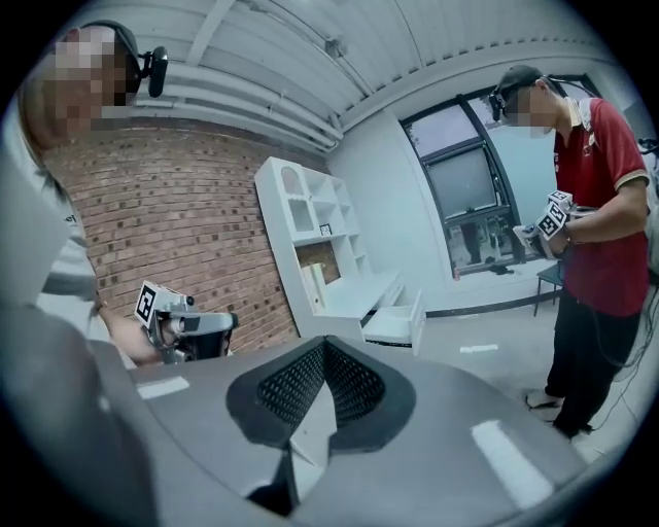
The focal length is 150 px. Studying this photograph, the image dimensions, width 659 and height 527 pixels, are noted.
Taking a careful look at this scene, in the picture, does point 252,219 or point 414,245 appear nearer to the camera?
point 252,219

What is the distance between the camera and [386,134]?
1516 millimetres

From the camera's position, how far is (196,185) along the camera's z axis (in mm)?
805

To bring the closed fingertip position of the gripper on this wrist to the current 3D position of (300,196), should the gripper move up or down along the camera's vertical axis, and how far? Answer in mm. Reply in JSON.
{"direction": "up", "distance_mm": 538}

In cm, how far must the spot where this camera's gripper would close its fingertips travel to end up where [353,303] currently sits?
93.0

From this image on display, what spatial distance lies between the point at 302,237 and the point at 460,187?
1.936 m

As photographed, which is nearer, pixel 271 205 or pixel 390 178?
pixel 271 205

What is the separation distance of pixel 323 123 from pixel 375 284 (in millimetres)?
1761

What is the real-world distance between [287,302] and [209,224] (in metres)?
0.809

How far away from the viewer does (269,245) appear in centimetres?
119.1

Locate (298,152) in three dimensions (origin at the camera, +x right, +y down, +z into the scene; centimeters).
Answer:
(-38.3, -132.3, 165.6)

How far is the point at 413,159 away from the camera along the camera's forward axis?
1.437 meters

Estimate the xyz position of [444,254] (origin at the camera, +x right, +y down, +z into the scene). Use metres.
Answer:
(1.259, -0.069, 1.479)

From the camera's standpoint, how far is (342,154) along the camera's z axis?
1.886m

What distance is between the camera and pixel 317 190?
1533mm

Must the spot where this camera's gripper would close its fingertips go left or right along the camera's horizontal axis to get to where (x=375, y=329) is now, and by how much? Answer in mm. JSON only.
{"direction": "right", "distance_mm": 267}

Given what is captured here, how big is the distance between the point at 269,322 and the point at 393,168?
201.7 centimetres

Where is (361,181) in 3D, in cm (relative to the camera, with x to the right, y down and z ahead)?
(41.1, -100.9, 182.6)

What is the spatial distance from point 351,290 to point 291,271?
0.528 m

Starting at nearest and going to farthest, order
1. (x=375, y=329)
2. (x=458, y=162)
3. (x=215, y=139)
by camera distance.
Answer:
(x=375, y=329) → (x=215, y=139) → (x=458, y=162)

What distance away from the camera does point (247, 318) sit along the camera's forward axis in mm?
952

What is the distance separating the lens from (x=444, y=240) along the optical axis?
1.454 m

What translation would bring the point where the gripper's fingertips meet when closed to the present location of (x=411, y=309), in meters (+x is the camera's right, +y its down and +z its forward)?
(0.557, 0.272, 0.844)

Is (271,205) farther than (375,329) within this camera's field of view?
Yes

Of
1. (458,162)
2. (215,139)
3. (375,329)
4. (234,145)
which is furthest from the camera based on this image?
(458,162)

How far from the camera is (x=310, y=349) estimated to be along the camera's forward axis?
0.309ft

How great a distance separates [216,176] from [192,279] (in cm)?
76.1
